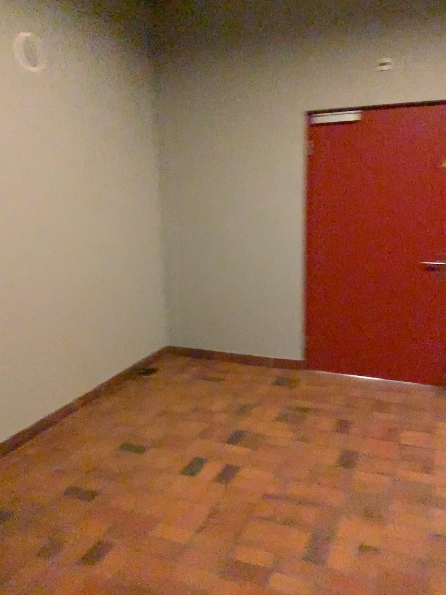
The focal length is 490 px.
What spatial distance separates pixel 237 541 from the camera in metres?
2.26

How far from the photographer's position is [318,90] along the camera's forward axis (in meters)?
3.90

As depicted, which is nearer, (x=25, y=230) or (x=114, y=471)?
(x=114, y=471)

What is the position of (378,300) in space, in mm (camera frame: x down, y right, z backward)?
(73, 1289, -4074)

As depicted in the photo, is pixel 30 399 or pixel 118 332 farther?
pixel 118 332

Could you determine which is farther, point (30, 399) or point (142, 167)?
point (142, 167)

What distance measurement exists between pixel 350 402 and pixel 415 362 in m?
0.76

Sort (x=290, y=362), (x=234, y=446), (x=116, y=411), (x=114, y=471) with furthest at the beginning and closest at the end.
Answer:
(x=290, y=362) → (x=116, y=411) → (x=234, y=446) → (x=114, y=471)

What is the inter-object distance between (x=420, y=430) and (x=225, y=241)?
2.22 metres

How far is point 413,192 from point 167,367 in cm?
251

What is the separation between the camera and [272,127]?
4.10 metres

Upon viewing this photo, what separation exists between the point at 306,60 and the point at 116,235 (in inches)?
80.1

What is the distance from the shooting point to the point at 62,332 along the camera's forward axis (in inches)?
138

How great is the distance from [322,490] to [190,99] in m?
3.28

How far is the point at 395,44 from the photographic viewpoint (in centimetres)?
362

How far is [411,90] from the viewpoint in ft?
12.0

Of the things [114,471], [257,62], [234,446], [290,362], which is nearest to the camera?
[114,471]

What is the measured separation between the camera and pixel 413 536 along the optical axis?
7.54 ft

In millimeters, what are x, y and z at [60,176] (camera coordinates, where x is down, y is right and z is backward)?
(-774, -1095, -3354)

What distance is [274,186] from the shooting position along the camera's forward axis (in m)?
4.18

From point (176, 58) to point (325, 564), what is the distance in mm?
3865

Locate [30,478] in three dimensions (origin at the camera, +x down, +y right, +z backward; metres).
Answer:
(1.06, -1.08, -2.79)

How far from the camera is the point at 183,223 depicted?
457 centimetres
